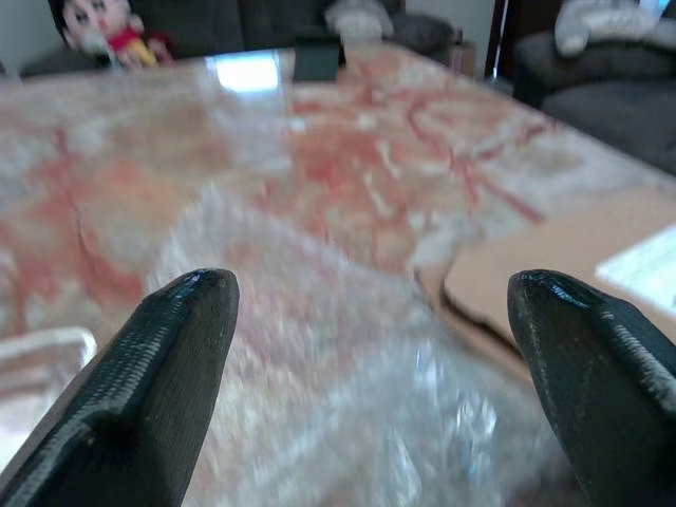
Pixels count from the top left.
A string stretched from the spot at pixel (x=538, y=247) to the spot at pixel (x=18, y=201) would measure 43 cm.
The camera sees the spot at pixel (x=657, y=191) at a depth of 33 cm.
The spot at pixel (x=256, y=259) appears at a camera distance of 29 cm.
